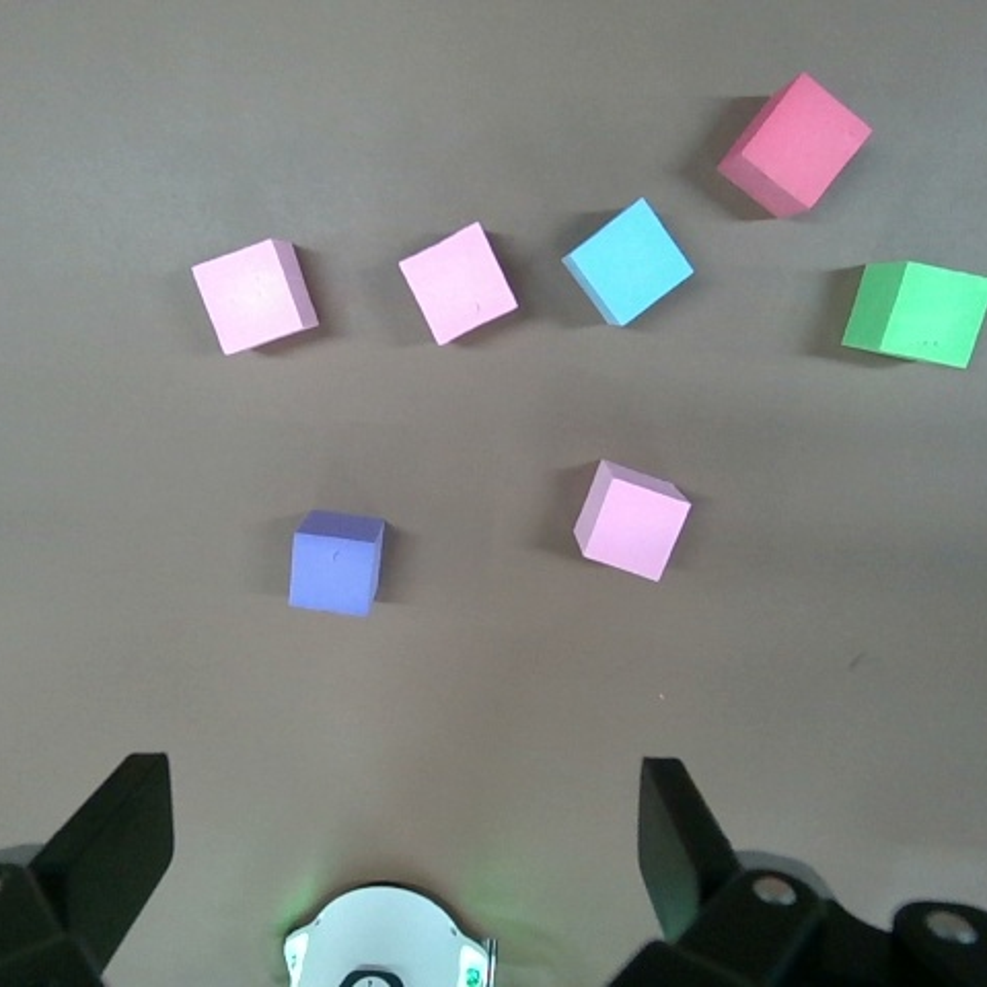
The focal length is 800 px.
Compared with the pink block seen at column 802, row 138, which side edge of the frame is the light blue block seen at column 628, row 266 closer to, right or left?
Answer:
Left
If you sort the pink block seen at column 802, row 138 and the light blue block seen at column 628, row 266 by x ascending, which is at index 0, the light blue block seen at column 628, row 266 or the pink block seen at column 802, row 138?
Answer:
The light blue block
Pulling the small matte green cube seen at column 916, row 309 toward the side edge of the photo it's farthest from: left or right?
Answer:
Left
